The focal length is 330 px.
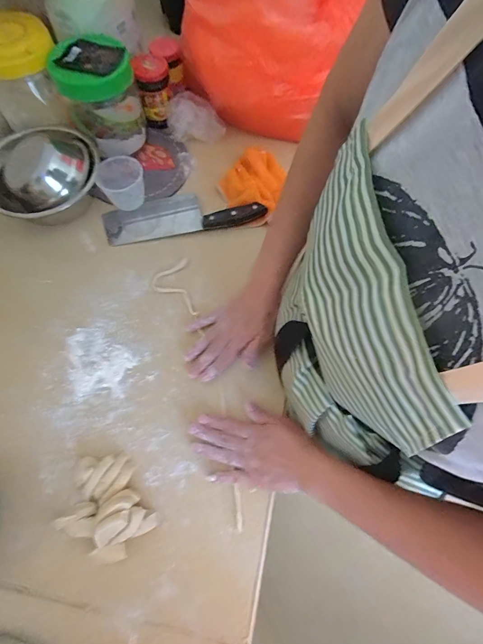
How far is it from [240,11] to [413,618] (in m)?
1.767

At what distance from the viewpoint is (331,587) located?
1.177m

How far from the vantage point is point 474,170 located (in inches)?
6.10

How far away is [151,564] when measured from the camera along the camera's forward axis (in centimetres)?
38.4

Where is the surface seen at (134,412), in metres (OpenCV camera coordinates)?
(-0.146, 0.124, 0.451)

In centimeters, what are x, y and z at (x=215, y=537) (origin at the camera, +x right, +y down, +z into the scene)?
(-3.1, 26.0, 39.8)

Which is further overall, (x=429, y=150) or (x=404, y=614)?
(x=404, y=614)

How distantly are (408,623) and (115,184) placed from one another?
164.6 cm

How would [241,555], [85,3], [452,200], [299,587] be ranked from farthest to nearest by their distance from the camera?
1. [299,587]
2. [85,3]
3. [241,555]
4. [452,200]

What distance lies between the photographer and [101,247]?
560mm

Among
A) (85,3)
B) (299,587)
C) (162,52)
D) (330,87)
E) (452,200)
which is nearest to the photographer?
(452,200)

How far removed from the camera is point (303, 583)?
1153 millimetres

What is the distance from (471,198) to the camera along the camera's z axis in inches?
6.24

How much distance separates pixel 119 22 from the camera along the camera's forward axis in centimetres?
56.3

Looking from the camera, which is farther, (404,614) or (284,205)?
(404,614)

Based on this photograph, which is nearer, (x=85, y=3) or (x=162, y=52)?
(x=85, y=3)

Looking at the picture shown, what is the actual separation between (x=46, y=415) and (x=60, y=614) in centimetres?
22.3

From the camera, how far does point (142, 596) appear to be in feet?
1.223

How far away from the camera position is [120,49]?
52.5 centimetres

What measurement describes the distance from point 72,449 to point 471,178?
1.604ft

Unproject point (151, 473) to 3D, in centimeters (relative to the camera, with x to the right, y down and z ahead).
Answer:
(-11.5, 19.4, 42.1)

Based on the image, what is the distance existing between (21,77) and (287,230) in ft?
1.620

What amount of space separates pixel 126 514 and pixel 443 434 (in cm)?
34.6
